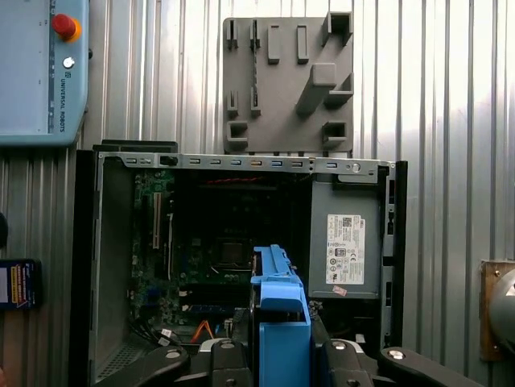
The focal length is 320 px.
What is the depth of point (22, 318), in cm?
50.6
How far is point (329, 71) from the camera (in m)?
0.37
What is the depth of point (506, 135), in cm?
51.9
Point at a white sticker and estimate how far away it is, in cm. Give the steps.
Position in the image: (346, 229)
Endpoints: (344, 284), (346, 214)
Apparent size = √((346 − 344)² + (284 − 214)²) = 70 px
Real size ≈ 7.8 cm
Distance from the camera = focal length × real size / apparent size = 320 × 7.8 / 70 = 35.7 cm
